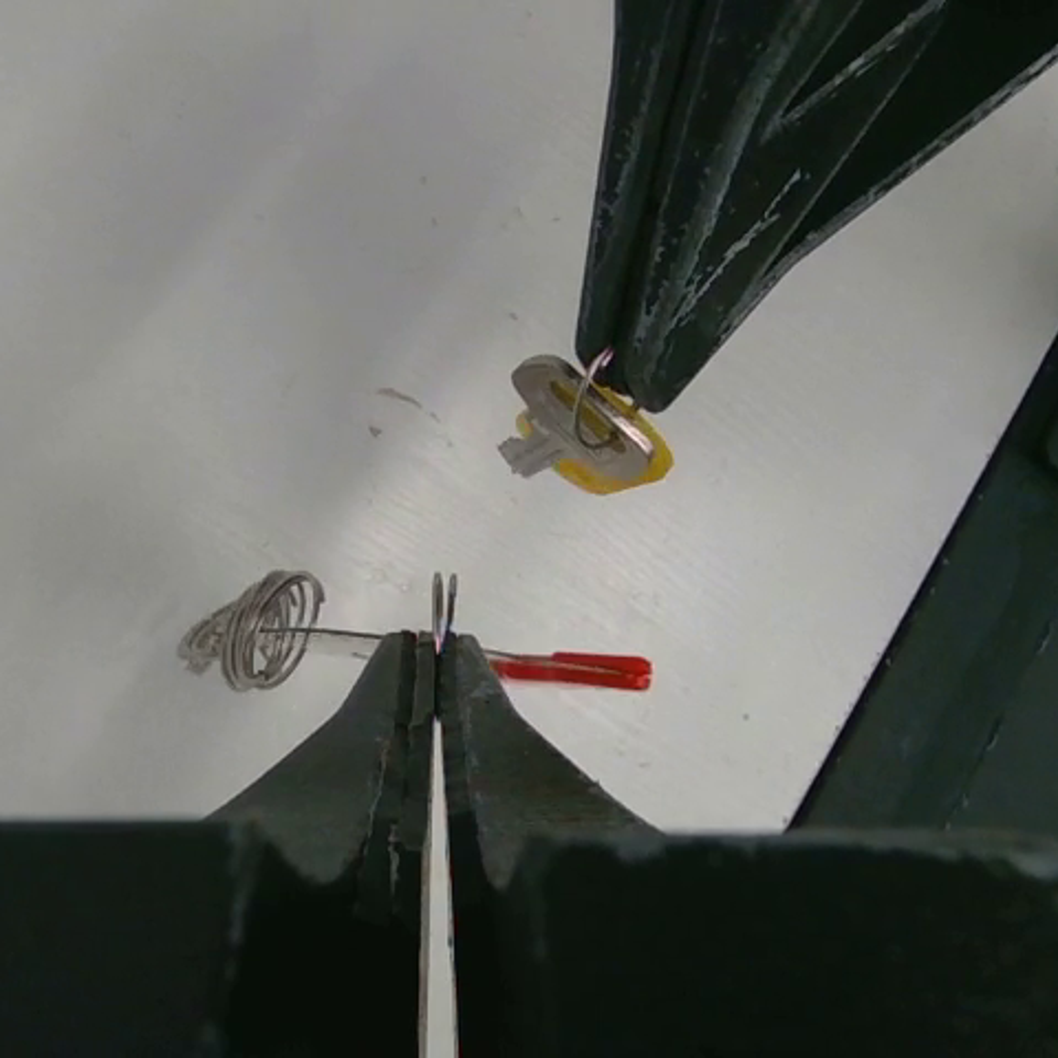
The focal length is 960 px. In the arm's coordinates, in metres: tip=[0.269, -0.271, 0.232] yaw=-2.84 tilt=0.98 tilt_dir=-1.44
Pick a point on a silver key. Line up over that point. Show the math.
Silver key: pixel (549, 380)
Going straight down, the gripper lands at: (308, 630)
Gap right in the image ~ 0.014 m
Gap up in the image ~ 0.042 m
Image right, in the arm's axes = (cos(yaw), sin(yaw)) = (cos(-2.84), sin(-2.84)) = (-0.955, -0.297)
Image up, in the arm's axes = (-sin(yaw), cos(yaw)) = (0.297, -0.955)
Move = gap right * image right + gap up * image up = 0.014 * (-0.955, -0.297) + 0.042 * (0.297, -0.955) = (-0.001, -0.044) m
Goal = tip + move = (0.269, -0.271) + (-0.001, -0.044) = (0.268, -0.315) m
Length of the move = sqrt((-0.001)**2 + (-0.044)**2) = 0.044 m
Lined up before moving (within 0.02 m)? 0.044 >= 0.02, so no
